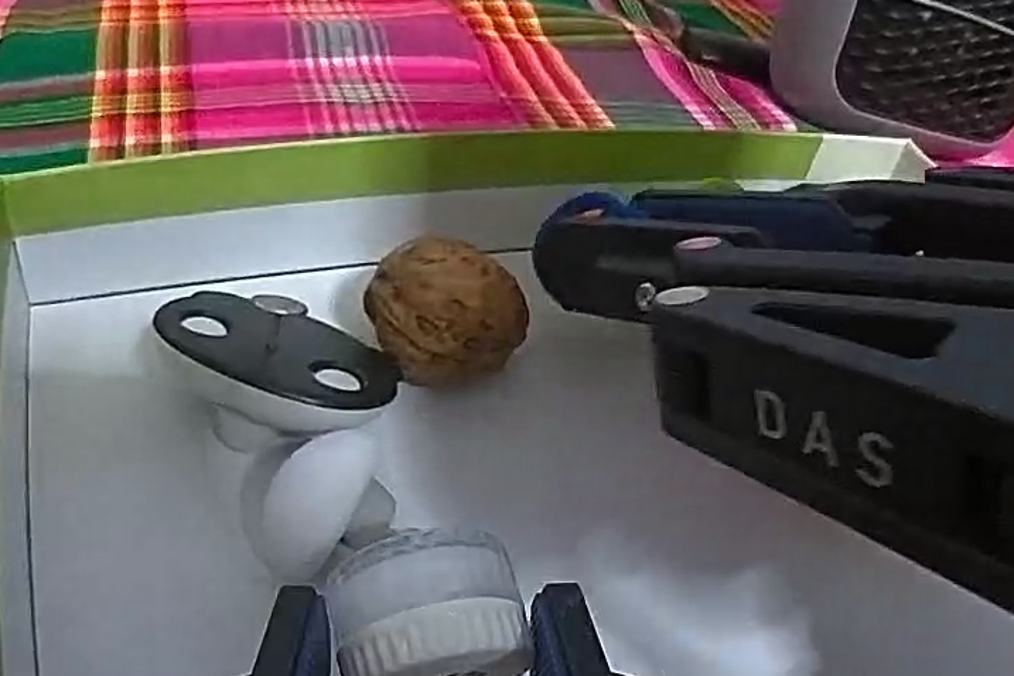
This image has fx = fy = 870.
Taking the tray at column 808, row 651 as the fixed target, in which direction, right or left, must the walnut travel within the frame?
a: right
b: left
a
On the screen, which way vertically is the tray at column 808, row 651 from the walnut? Up or down?
a: up
b: down
b
Is the walnut thinner than 6.7cm in width?
a: Yes
b: No
a
